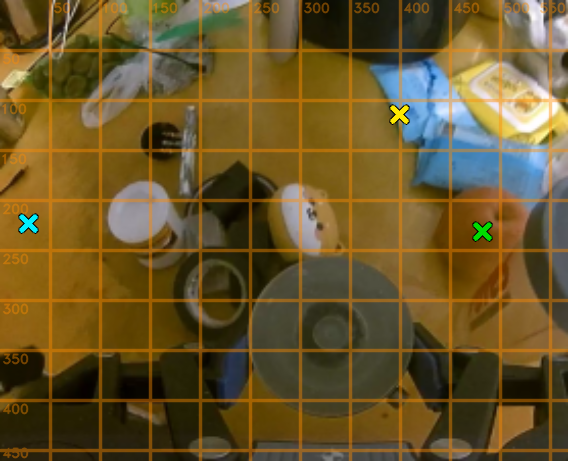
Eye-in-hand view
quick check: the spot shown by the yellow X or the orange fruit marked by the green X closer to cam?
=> the orange fruit marked by the green X
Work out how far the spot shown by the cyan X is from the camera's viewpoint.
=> 38.6 centimeters
